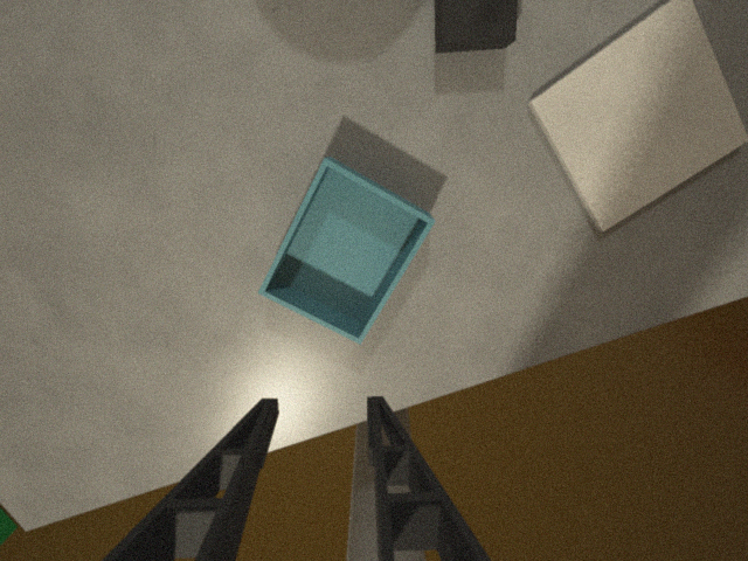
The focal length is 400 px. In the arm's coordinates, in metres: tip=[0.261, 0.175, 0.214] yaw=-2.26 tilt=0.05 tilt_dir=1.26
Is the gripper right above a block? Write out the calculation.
Block: pixel (475, 25)
Going straight down, the gripper lands at: (354, 253)
Error right in the picture ≈ 0.064 m
Error up in the picture ≈ 0.127 m
Picture right, in the arm's axes = (cos(yaw), sin(yaw)) = (cos(-2.26), sin(-2.26)) = (-0.636, -0.772)
Picture up, in the arm's axes = (-sin(yaw), cos(yaw)) = (0.772, -0.636)
Move = error right × picture right + error up × picture up = 0.064 × (-0.636, -0.772) + 0.127 × (0.772, -0.636) = (0.057, -0.130) m
Goal = tip + move = (0.261, 0.175) + (0.057, -0.130) = (0.318, 0.045) m
Distance to move = √(0.057² + (-0.130)²) = 0.142 m
Lined up (within 0.02 m)? 0.142 ≥ 0.02, so no
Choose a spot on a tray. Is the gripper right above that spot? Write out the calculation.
Tray: pixel (345, 250)
Going straight down, the gripper lands at: (354, 253)
Error right in the picture ≈ -0.005 m
Error up in the picture ≈ 0.002 m
Picture right, in the arm's axes = (cos(yaw), sin(yaw)) = (cos(-2.26), sin(-2.26)) = (-0.636, -0.772)
Picture up, in the arm's axes = (-sin(yaw), cos(yaw)) = (0.772, -0.636)
Move = error right × picture right + error up × picture up = -0.005 × (-0.636, -0.772) + 0.002 × (0.772, -0.636) = (0.005, 0.003) m
Goal = tip + move = (0.261, 0.175) + (0.005, 0.003) = (0.266, 0.178) m
Distance to move = √(0.005² + 0.003²) = 0.006 m
Lined up (within 0.02 m)? 0.006 < 0.02, so yes
